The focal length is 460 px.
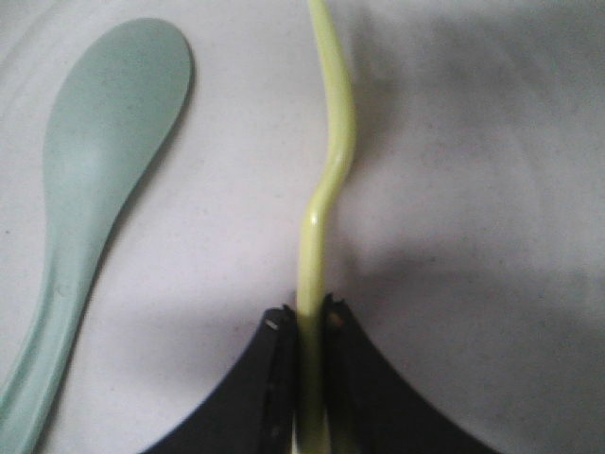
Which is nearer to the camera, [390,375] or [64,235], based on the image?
[390,375]

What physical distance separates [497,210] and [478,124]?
0.96 inches

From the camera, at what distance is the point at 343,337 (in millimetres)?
95

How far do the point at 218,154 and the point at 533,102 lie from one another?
0.09 m

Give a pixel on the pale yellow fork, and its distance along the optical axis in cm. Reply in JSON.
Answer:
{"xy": [326, 181], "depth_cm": 12.5}

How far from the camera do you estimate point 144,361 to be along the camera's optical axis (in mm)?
144

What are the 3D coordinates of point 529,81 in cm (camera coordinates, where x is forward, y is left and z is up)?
(12.8, -6.3, 3.7)

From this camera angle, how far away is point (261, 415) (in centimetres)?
7.0

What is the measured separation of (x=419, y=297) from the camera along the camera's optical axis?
13.1cm

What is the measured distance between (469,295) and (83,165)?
11.4cm

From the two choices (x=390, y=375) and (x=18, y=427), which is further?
(x=18, y=427)

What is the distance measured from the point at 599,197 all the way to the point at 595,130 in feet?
0.06

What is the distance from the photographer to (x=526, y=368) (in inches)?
4.94

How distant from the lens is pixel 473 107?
0.428 feet

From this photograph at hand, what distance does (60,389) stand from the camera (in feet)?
0.48

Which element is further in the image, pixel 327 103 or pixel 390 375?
pixel 327 103

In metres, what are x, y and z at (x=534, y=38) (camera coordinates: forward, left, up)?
(0.128, -0.064, 0.048)

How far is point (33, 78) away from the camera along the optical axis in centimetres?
14.4
